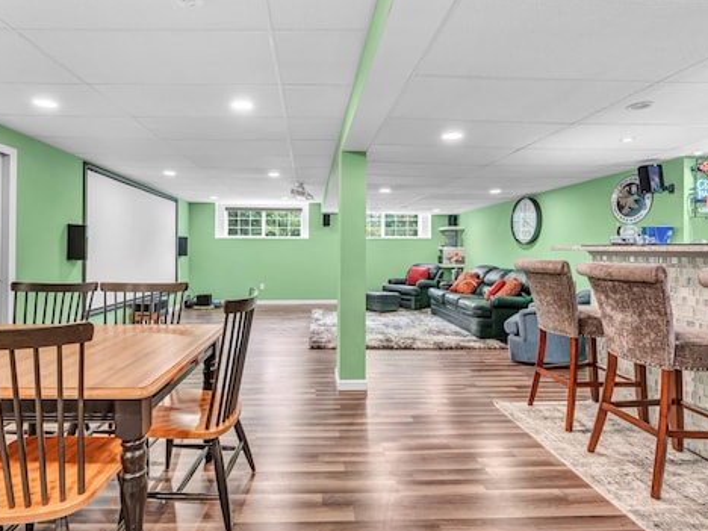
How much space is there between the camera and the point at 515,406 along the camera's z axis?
353cm

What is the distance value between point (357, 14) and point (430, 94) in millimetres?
967

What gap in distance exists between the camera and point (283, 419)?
312 cm

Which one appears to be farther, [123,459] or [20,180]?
[20,180]

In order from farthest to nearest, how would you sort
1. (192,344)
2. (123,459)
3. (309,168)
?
1. (309,168)
2. (192,344)
3. (123,459)

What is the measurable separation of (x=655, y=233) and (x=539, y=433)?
90.4 inches

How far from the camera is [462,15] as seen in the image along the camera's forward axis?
184 cm

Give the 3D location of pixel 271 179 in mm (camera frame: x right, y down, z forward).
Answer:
(-1266, -1317, 6269)

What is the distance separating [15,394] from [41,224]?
3.84m

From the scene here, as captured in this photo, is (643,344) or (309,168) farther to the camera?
(309,168)

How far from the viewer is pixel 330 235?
9.86 metres

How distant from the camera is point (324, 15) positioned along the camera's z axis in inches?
76.4

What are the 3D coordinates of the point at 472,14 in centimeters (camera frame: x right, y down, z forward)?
(50, -108, 183)

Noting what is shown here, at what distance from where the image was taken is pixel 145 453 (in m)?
1.38

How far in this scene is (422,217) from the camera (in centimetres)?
1095

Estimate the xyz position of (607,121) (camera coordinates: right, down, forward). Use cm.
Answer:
(197, -114, 348)

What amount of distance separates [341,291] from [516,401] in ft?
5.55

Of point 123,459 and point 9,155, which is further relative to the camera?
point 9,155

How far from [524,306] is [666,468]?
3582mm

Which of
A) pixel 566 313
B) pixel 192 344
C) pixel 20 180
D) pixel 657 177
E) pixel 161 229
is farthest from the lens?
pixel 161 229

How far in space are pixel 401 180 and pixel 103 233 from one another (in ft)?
13.8

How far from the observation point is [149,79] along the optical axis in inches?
101

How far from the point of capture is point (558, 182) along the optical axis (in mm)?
6395
